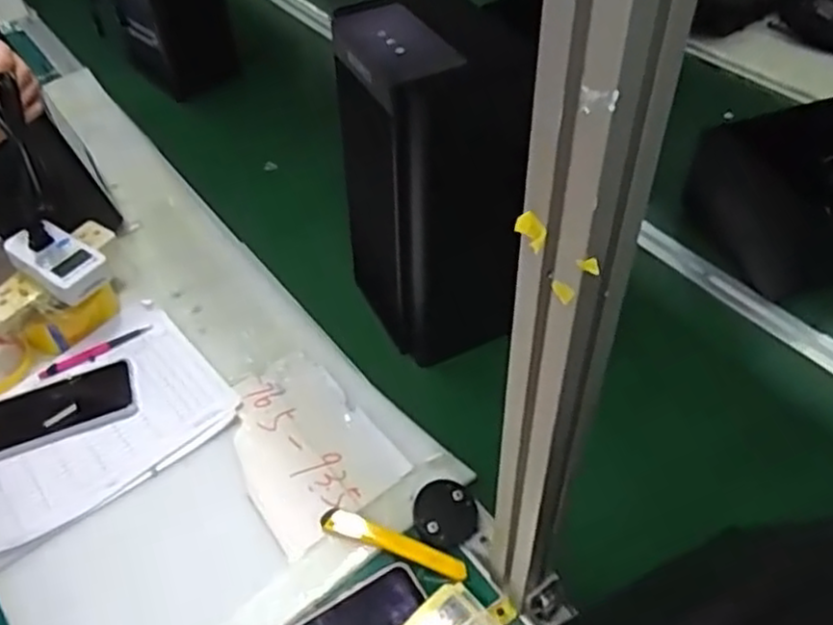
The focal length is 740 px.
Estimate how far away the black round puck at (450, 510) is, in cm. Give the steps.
Opposite edges: (445, 479), (445, 550)
True size across the view ≈ 6.7 cm
Size in pixels = 550 - 479 = 71 px
Distance from the camera = focal length × true size / size in pixels = 740 × 6.7 / 71 = 69.8 cm
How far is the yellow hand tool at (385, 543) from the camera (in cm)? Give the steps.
Opposite edges: (322, 516), (467, 572)
True size across the view ≈ 14.3 cm
Size in pixels = √((467 - 322)² + (572 - 516)²) = 155 px
Distance from the camera = focal length × true size / size in pixels = 740 × 14.3 / 155 = 68.3 cm
